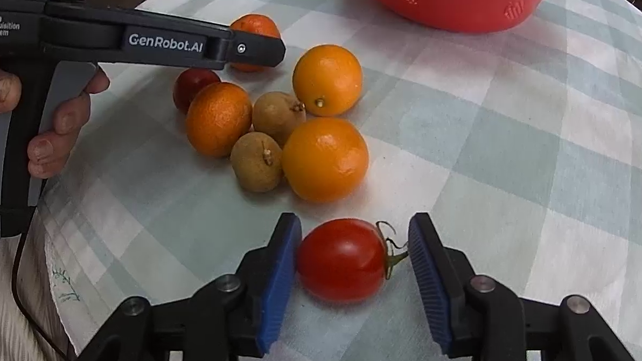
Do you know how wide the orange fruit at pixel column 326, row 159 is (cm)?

Something like 3.5 cm.

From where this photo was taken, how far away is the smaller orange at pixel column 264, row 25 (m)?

0.199 m or so.

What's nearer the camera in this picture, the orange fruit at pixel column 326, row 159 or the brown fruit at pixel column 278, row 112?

The orange fruit, I think.

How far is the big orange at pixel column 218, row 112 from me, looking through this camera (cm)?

I'd say 14.7 cm.

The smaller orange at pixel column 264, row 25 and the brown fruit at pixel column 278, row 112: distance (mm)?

Roughly 78 mm in a straight line.

